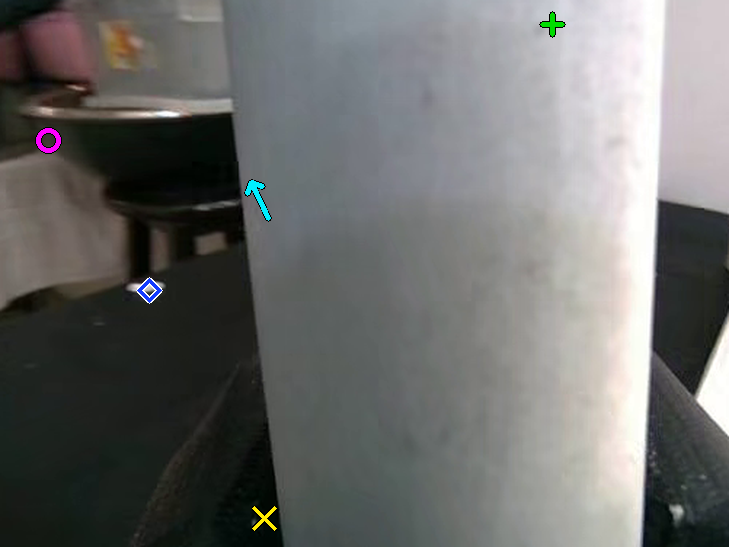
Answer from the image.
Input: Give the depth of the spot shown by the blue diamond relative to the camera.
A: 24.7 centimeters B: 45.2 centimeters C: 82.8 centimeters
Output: B
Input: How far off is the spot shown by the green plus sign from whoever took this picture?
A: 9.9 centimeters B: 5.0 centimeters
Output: B
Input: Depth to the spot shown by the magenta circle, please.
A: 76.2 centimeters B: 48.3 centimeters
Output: A
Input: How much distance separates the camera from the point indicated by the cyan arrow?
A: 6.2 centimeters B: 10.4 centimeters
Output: A
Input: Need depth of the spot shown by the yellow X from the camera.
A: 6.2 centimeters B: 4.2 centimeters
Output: A
